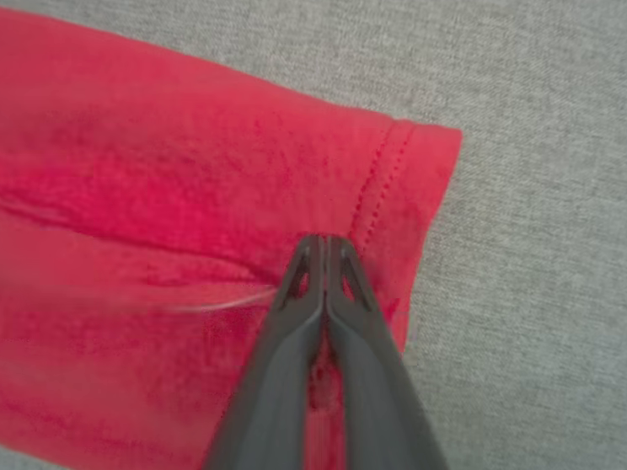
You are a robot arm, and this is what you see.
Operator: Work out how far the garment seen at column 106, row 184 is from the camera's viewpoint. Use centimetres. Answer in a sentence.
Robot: Measured from the camera, the garment seen at column 106, row 184 is 12.1cm away.
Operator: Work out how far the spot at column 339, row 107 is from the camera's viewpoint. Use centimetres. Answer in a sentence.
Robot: Measured from the camera, the spot at column 339, row 107 is 12.1cm away.
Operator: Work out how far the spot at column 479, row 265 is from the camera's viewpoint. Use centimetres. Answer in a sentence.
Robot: Measured from the camera, the spot at column 479, row 265 is 12.4cm away.
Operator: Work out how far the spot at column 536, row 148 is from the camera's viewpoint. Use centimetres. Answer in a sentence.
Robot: Measured from the camera, the spot at column 536, row 148 is 12.3cm away.
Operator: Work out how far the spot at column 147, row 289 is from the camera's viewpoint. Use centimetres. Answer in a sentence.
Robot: Measured from the camera, the spot at column 147, row 289 is 11.9cm away.
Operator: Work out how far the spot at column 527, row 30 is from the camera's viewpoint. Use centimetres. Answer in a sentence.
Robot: Measured from the camera, the spot at column 527, row 30 is 12.4cm away.
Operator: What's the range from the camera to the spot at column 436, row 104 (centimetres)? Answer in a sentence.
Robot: The spot at column 436, row 104 is at a depth of 12.4cm.
